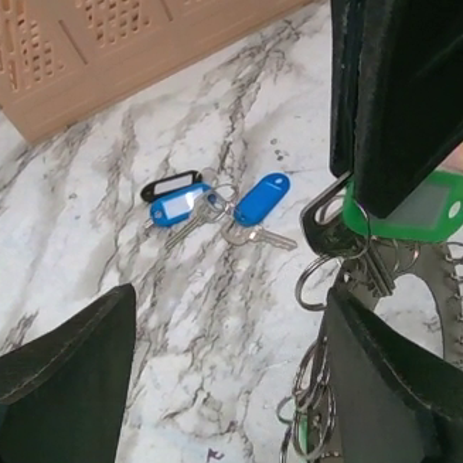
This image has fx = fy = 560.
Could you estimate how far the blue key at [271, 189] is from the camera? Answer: Around 38.3 centimetres.
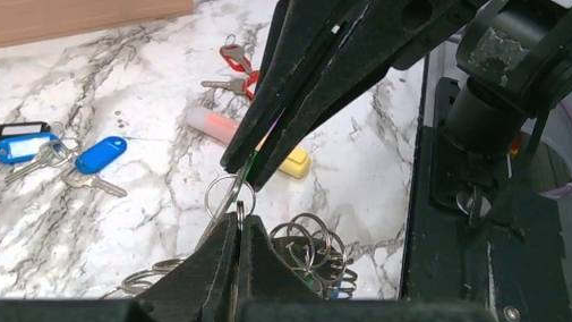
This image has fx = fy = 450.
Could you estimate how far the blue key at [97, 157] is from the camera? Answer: Around 36.3 centimetres.
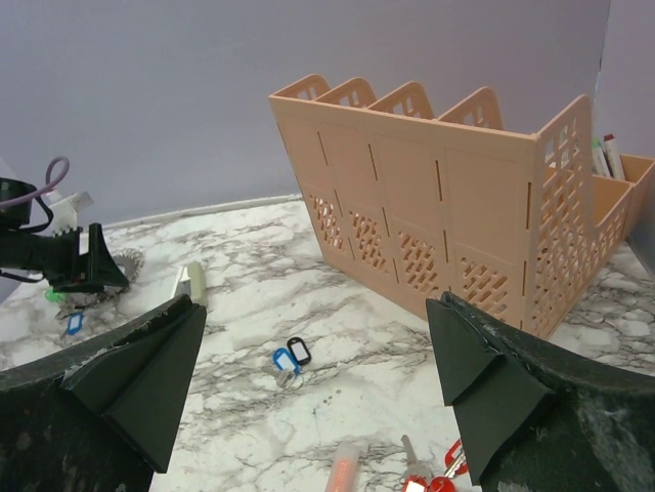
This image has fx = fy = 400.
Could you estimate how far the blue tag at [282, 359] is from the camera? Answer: Around 51.1 centimetres.
